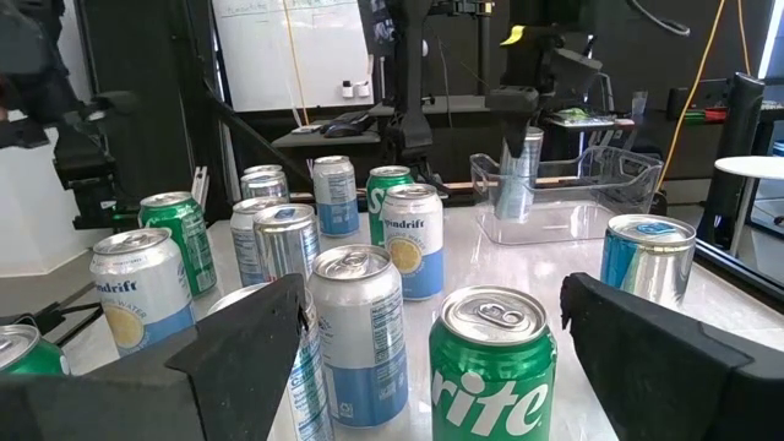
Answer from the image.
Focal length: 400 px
Operator: Hey, if I want the gripper to line up with the green can at <491, 337>, should it head down or up in the picture?
1. up 2. down
Robot: 2
Operator: which way does the silver can at <137, 268> need to move to get to the green can at <491, 337>? left or right?
1. right 2. left
Robot: 1
Operator: Determine whether the green can at <491, 337> is down or up from the silver can at <137, 268> in the image.
1. up 2. down
Robot: 2
Operator: Would a robot that picked up the green can at <491, 337> and carried it to the silver can at <137, 268> need to move it farther from the camera or closer to the camera?
1. farther 2. closer
Robot: 1
